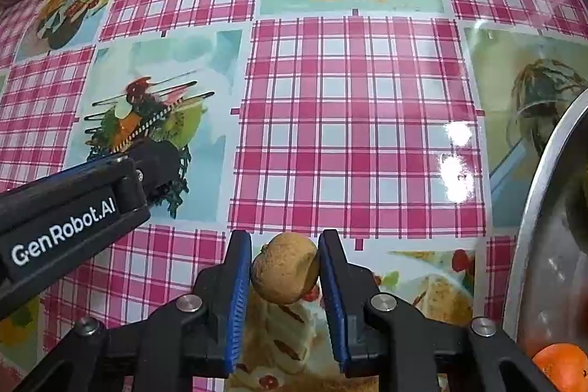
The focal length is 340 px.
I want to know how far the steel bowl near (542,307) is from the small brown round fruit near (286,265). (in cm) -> 13.0 centimeters
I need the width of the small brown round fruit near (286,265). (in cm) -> 2.6 centimeters
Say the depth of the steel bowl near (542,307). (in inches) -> 4.4 inches
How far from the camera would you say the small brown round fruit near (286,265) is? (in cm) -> 10.6 centimeters
